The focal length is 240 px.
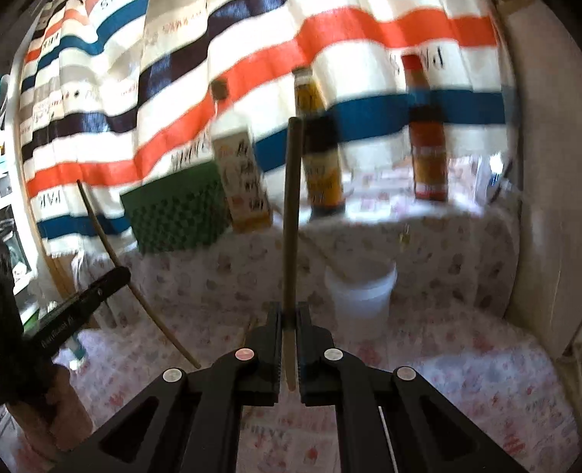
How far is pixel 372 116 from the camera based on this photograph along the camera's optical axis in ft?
0.87

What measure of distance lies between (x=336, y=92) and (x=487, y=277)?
0.40 m

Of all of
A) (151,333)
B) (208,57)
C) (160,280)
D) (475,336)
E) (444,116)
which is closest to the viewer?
(475,336)

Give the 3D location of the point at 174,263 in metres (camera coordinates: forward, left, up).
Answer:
(0.406, 0.221, -0.049)

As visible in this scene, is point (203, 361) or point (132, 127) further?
point (132, 127)

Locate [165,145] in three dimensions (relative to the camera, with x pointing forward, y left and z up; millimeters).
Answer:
(404, 253, 188)

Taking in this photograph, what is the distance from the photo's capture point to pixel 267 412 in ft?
0.72

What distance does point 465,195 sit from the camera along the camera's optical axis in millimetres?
331

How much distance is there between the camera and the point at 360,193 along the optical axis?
0.41 m

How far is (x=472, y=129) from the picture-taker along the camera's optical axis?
9.92 inches

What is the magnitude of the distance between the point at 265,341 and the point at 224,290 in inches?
13.72

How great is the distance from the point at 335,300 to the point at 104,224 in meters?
0.53

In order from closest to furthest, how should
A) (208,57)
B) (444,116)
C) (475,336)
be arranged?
(475,336), (444,116), (208,57)

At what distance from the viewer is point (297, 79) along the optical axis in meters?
0.30

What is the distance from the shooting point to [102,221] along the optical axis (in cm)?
42.6

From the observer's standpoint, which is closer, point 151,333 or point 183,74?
point 183,74

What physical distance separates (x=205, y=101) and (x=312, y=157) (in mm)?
232

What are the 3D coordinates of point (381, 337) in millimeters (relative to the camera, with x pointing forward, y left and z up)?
(298, -131, -143)

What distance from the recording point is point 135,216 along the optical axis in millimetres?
358

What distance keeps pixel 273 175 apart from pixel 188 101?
22.5 cm

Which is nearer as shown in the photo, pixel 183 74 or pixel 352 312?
pixel 352 312

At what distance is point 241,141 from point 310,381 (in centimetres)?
32.9

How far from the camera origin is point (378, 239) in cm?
32.9
